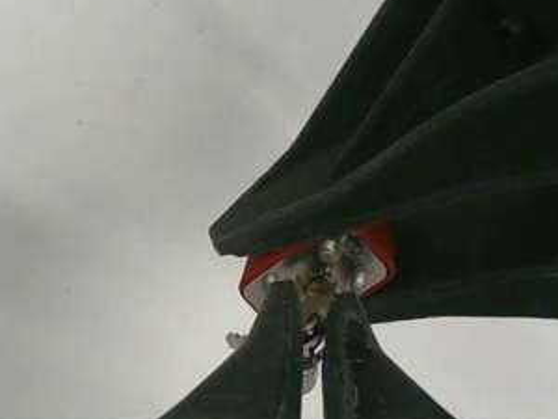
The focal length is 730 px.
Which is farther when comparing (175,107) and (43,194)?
(175,107)

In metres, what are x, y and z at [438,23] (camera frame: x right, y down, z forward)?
(0.032, -0.037, 0.145)

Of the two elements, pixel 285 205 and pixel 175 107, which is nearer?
pixel 285 205

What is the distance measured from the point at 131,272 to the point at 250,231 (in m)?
0.16

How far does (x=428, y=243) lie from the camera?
15.8 centimetres

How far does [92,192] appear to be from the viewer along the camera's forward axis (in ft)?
0.96

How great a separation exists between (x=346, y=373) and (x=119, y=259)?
21.9 cm

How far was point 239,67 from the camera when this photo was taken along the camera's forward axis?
0.33 meters

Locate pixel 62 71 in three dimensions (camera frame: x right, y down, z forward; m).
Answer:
(-0.082, -0.052, 0.280)

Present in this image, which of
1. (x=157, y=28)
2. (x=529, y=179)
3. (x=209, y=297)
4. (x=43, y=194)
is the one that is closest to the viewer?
(x=529, y=179)

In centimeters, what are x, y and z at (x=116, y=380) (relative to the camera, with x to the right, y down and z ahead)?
(-6.8, 7.2, 30.8)

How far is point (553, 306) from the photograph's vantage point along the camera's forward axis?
0.14 m

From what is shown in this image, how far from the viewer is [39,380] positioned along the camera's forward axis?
0.29 meters

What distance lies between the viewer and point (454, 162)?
0.12 m

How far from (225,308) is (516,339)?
9.92 inches

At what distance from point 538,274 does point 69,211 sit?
0.20 m

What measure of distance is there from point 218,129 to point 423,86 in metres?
0.19

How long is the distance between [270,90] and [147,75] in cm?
6.4

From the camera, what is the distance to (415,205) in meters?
0.13

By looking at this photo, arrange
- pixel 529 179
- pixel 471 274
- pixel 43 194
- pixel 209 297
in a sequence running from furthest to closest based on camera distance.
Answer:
1. pixel 209 297
2. pixel 43 194
3. pixel 471 274
4. pixel 529 179

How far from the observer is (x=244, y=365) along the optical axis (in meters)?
0.10

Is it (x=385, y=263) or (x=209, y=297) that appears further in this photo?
(x=209, y=297)

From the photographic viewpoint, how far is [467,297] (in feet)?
0.47
